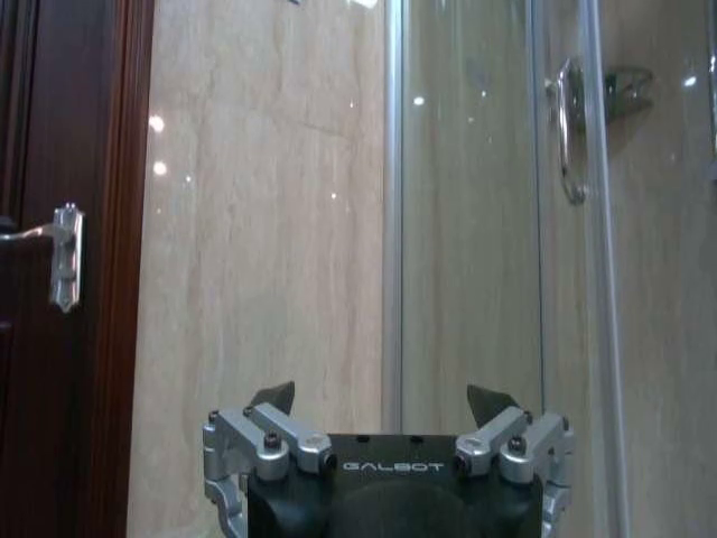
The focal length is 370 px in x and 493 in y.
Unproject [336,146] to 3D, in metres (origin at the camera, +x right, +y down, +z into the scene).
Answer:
(-0.054, -0.207, 0.795)

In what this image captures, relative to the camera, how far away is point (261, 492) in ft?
0.383

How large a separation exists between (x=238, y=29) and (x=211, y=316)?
422 mm

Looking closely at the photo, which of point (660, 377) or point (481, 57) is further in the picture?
point (660, 377)

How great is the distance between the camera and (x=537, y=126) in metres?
0.546

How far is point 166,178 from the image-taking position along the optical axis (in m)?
0.633

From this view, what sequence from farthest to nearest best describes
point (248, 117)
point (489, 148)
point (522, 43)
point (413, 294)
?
point (413, 294) → point (248, 117) → point (489, 148) → point (522, 43)

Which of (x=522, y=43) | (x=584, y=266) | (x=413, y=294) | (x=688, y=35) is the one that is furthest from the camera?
(x=688, y=35)

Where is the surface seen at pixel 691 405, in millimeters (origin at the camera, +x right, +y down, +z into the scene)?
(887, 266, 970)

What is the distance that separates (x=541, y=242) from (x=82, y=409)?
733 mm

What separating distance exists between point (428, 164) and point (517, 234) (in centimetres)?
28.1

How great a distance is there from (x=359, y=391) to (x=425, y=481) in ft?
2.198

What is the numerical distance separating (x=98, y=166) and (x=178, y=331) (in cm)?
25.7

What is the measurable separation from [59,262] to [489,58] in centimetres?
79.5

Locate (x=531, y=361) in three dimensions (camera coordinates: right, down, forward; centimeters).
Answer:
(24.8, 9.7, 52.9)

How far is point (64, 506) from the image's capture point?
1.912 ft

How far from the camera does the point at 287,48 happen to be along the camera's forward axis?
76.0 cm

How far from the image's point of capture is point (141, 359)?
596 mm

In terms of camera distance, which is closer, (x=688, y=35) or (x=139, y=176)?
(x=139, y=176)

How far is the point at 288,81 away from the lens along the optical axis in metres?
0.755

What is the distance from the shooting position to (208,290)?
652 mm

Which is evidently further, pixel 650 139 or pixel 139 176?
pixel 650 139

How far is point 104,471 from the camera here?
552 mm
